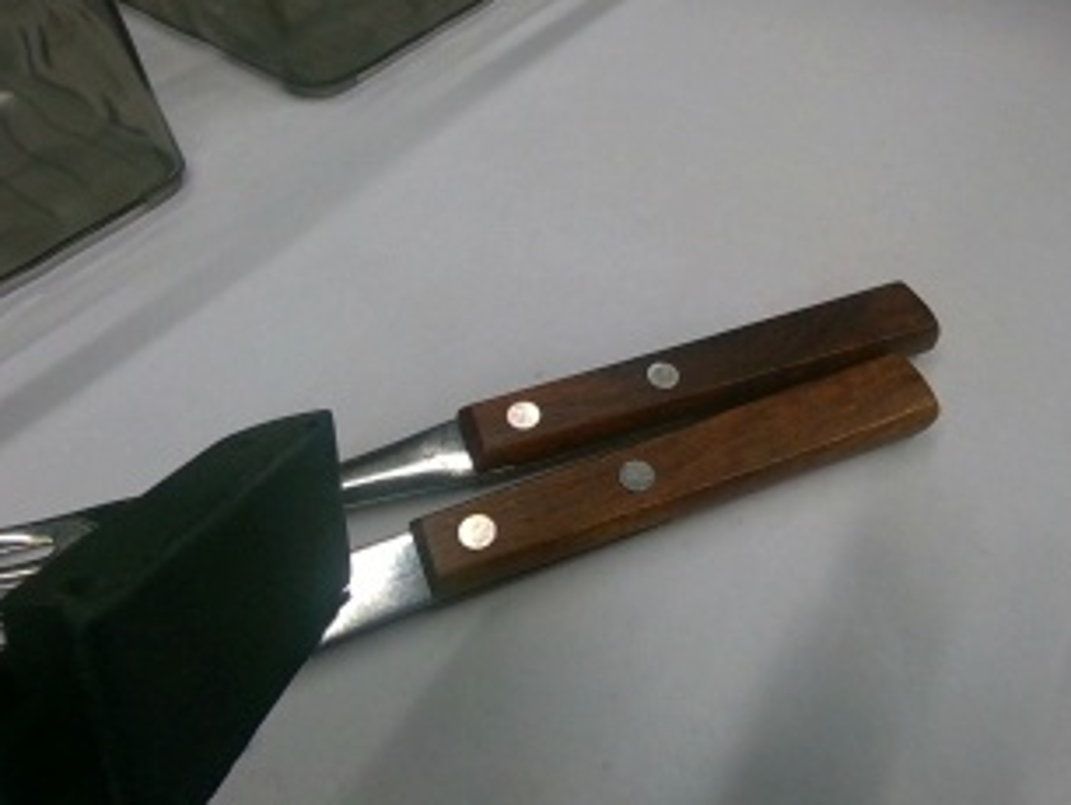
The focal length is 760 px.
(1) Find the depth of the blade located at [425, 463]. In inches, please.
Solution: 5 in
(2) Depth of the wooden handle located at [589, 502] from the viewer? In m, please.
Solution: 0.13 m
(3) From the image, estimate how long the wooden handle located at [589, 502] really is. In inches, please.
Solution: 4 in
